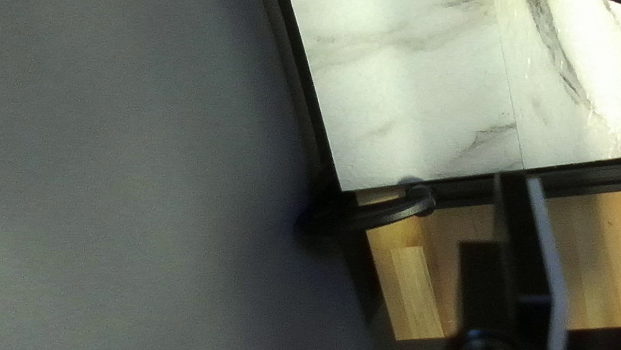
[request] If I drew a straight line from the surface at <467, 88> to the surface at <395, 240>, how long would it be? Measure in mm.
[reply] 158 mm.
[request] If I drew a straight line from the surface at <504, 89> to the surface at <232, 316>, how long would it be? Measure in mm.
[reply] 263 mm.
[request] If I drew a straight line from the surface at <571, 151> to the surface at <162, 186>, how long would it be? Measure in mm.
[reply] 307 mm.
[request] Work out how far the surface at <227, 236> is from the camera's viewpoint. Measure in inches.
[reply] 22.1 in.
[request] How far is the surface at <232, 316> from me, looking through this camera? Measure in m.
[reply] 0.556 m.
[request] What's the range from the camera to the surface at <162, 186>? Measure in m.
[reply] 0.501 m.
